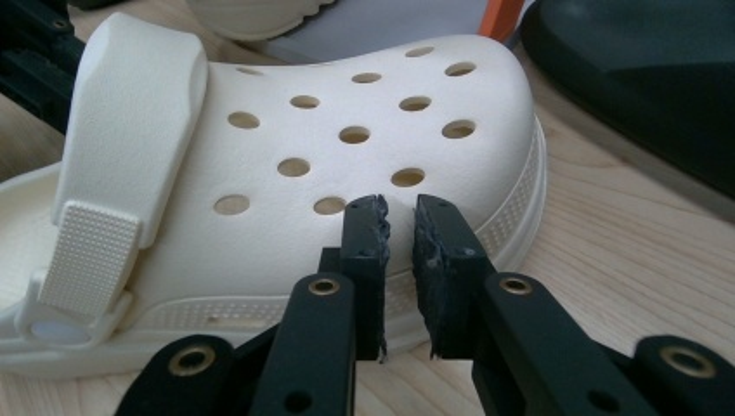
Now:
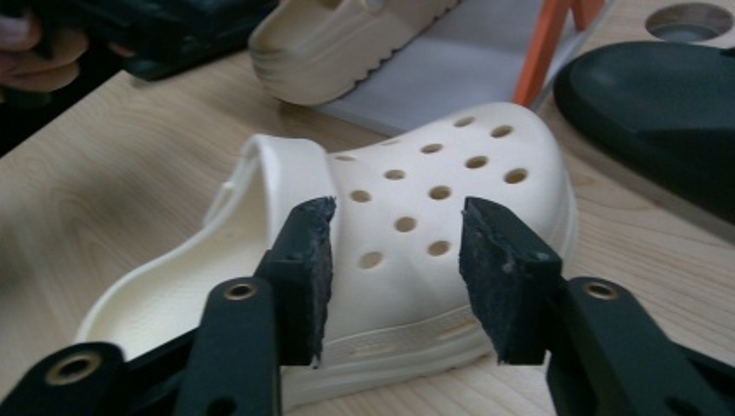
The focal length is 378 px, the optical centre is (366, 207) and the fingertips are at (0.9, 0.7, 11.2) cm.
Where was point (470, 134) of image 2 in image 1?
[421, 67]
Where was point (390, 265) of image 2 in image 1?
[257, 215]
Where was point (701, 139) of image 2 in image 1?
[679, 77]
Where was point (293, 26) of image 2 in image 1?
out of view
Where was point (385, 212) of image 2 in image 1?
[271, 146]
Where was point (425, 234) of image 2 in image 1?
[316, 185]
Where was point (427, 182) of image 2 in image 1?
[342, 119]
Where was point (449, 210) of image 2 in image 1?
[358, 160]
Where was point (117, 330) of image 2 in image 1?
out of view
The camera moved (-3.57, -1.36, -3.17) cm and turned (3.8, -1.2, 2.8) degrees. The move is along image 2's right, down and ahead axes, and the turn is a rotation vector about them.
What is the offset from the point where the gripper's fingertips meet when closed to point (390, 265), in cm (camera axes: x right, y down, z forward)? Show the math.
Match in image 1: (257, 215)
Lens distortion: small
With the camera's turn undone = (257, 215) rotated by (-3.8, 1.2, -2.8) degrees = (266, 245)
Parallax in x = 266 - 390 = -124 px
Pixels from centre = 266 - 366 = -100 px
Depth = (focal length · move right - pixels from centre · move ahead) / parallax = (378 · (-3.57) - (-100) · (-3.17)) / (-124) = (-1349.46 - 317) / (-124) = -1666.46 / (-124) = 13.4 cm
Right of the camera = (x - centre x) · depth / focal length = (390 - 366) · 13.4 / 378 = 0.9 cm
Down from the camera = (y - centre y) · depth / focal length = (265 - 207) · 13.4 / 378 = 2.1 cm
Offset = (right, down, depth) - fingertips = (0.9, 2.1, 13.4) - (0.9, 0.7, 11.2) = (0.0, 1.4, 2.2) cm
Between the fingers? no
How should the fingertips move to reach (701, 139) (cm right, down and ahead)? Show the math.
Match in image 1: (679, 77)
Lens distortion: small
With the camera's turn undone = (679, 77) rotated by (-3.8, 1.2, -2.8) degrees = (679, 87)
Parallax in y = 87 - 139 = -52 px
Pixels from centre = 87 - 207 = -120 px
Depth = (focal length · move down - pixels from centre · move ahead) / parallax = (378 · (-1.36) - (-120) · (-3.17)) / (-52) = (-514.08 - 380.4) / (-52) = -894.48 / (-52) = 17.2 cm
Right of the camera ≈ 15.4 cm
Down from the camera ≈ -3.1 cm
Offset = (right, down, depth) - fingertips = (15.4, -3.1, 17.2) - (0.9, 0.7, 11.2) = (14.5, -3.8, 6.0) cm
Between the fingers? no
